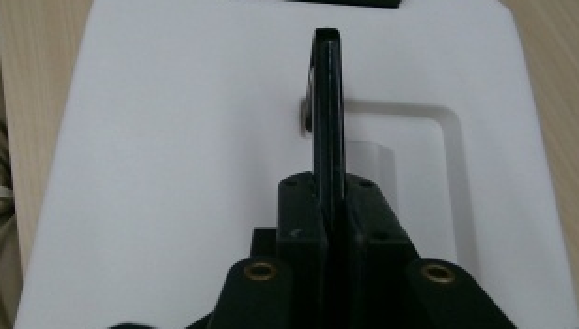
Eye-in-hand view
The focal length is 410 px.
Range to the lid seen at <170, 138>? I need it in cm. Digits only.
12
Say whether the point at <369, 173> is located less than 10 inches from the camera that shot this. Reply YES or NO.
YES
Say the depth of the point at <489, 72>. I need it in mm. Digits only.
152
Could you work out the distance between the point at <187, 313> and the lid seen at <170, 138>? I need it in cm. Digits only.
5
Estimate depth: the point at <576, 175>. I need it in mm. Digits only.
364
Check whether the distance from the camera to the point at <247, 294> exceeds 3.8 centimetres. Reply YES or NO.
YES
